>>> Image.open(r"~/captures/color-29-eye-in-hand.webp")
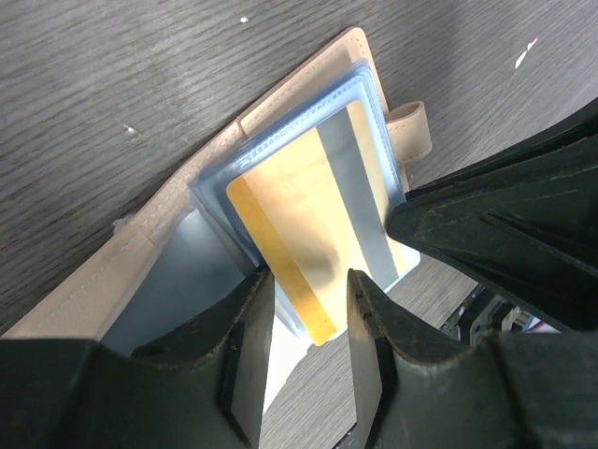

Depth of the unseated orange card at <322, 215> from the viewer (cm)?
It's 14.4 centimetres away.

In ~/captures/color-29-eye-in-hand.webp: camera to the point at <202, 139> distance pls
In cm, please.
Maybe 12.1 centimetres.

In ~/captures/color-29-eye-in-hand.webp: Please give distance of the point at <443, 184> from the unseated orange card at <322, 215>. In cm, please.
Just about 5.1 centimetres.

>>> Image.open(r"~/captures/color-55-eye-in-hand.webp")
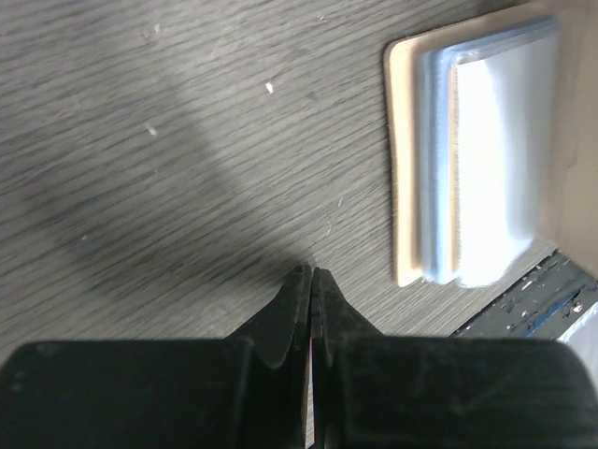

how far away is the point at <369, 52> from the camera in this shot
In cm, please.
Roughly 12.8 centimetres.

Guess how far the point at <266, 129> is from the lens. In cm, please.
Its depth is about 12.1 centimetres.

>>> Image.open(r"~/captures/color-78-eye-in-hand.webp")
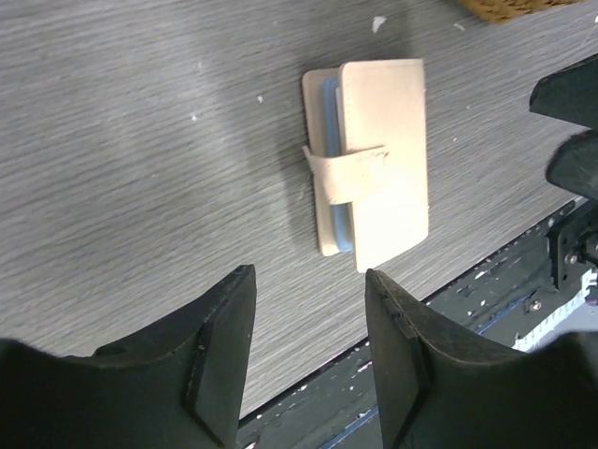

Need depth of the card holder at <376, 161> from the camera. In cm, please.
19.8 centimetres, roughly.

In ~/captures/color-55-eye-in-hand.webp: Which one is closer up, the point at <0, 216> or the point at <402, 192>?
It looks like the point at <0, 216> is nearer.

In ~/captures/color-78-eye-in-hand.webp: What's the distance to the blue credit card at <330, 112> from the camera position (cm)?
Its depth is about 19.5 centimetres.

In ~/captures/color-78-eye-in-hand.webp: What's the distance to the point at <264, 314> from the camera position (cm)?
Estimated at 23.7 centimetres.

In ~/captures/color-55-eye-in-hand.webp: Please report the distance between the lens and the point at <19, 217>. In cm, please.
Its depth is about 9.7 centimetres.

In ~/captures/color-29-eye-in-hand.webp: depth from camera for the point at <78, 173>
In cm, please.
Depth: 10.3 centimetres.

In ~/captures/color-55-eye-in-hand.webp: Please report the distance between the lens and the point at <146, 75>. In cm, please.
I'd say 9.9 centimetres.

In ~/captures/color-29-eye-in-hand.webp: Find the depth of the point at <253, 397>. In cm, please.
Roughly 9.8 centimetres from the viewpoint.

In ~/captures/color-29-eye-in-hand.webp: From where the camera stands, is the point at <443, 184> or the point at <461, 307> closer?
The point at <443, 184>.

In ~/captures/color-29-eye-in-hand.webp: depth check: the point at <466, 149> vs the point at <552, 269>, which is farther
The point at <466, 149> is farther.

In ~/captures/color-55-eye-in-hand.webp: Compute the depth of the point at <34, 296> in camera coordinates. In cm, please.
10.6 centimetres or so.

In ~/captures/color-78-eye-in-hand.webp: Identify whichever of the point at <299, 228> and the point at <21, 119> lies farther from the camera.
I think the point at <299, 228>.

